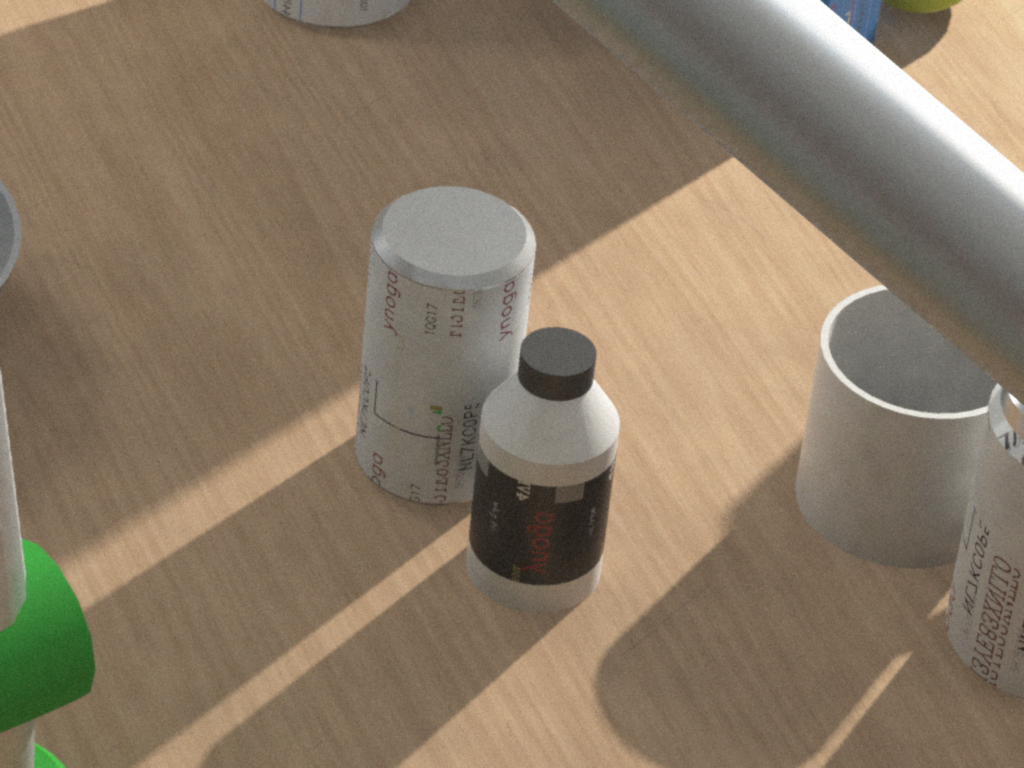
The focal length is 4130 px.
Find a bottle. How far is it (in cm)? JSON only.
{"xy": [543, 478], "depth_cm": 161.8}
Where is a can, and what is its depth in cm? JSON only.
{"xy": [439, 336], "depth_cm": 164.5}
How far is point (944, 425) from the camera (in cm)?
165.4
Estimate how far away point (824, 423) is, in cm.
168.5
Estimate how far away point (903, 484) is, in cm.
167.4
